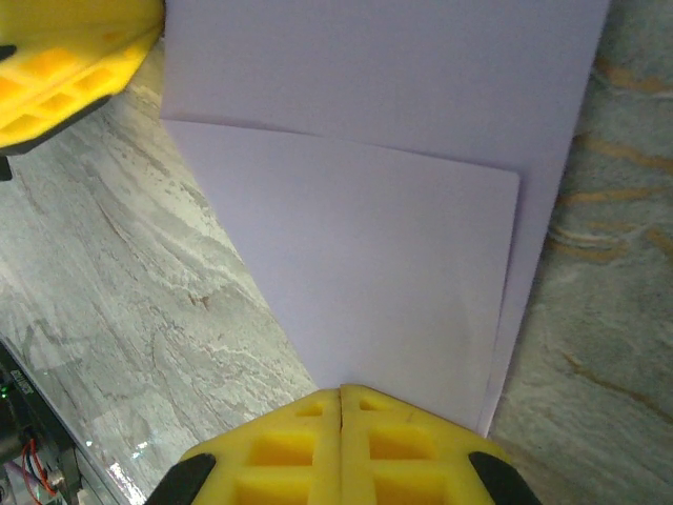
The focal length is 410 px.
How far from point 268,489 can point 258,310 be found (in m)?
0.055

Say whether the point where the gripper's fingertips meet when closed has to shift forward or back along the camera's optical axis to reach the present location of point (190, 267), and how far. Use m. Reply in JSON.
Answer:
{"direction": "forward", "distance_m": 0.033}

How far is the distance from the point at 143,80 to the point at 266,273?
2.73 inches

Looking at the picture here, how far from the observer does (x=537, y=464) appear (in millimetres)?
68

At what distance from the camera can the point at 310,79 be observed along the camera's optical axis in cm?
7.7

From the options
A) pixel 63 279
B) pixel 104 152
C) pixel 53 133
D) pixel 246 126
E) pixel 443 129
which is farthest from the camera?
pixel 63 279

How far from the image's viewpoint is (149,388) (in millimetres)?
175

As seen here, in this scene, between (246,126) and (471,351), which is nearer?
(471,351)

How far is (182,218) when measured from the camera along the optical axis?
12.3 cm

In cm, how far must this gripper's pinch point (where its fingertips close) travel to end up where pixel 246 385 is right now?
4.1

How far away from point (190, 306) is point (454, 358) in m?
0.092

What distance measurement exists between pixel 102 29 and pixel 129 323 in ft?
0.389

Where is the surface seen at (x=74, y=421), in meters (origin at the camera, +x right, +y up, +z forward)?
(-0.185, -0.118, 0.285)

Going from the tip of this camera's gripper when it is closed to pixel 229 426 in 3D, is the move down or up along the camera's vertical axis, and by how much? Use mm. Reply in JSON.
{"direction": "down", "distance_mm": 22}

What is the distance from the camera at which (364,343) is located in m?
0.085

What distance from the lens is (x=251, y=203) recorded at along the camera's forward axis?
98 millimetres

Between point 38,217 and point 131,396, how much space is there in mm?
112

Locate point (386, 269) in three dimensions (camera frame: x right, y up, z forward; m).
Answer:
(0.009, -0.003, 0.076)

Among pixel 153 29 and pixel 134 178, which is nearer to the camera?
pixel 153 29

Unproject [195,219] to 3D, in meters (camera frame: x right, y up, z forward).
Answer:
(-0.041, 0.010, 0.118)

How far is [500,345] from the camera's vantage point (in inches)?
2.62

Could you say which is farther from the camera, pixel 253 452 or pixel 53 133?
pixel 53 133

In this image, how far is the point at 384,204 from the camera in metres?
0.073

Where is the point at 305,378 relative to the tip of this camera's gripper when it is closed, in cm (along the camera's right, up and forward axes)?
(-0.9, 0.4, 1.0)

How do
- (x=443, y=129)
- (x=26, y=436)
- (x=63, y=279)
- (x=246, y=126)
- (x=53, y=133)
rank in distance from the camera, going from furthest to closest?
(x=26, y=436) > (x=63, y=279) > (x=53, y=133) > (x=246, y=126) > (x=443, y=129)

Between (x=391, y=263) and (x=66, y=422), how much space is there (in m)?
0.338

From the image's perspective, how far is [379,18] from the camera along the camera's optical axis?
65 mm
